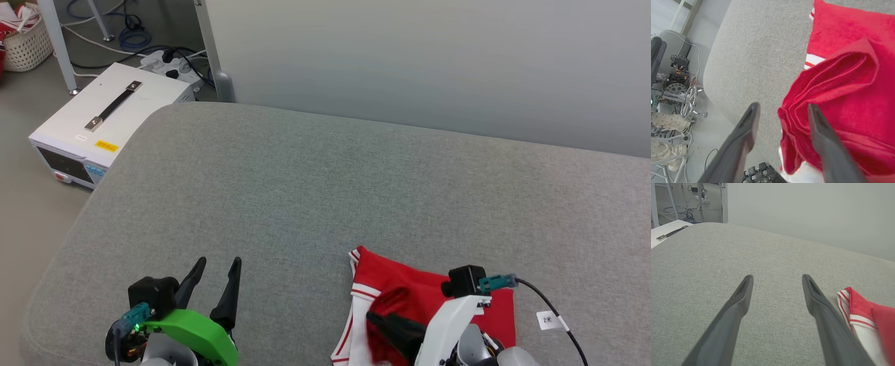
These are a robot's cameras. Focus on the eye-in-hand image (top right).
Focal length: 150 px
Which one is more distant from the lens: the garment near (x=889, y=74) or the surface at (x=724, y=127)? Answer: The surface at (x=724, y=127) is more distant.
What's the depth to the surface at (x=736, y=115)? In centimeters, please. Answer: The camera is 29.3 centimeters from the surface at (x=736, y=115).
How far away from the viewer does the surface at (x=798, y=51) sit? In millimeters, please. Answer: About 197 millimeters.
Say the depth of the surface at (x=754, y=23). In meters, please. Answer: The depth is 0.302 meters.
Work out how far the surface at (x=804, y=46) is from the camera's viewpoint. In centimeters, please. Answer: Approximately 19.3 centimeters.
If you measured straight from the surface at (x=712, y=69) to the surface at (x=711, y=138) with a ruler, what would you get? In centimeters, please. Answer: Somewhere around 99.4 centimeters.
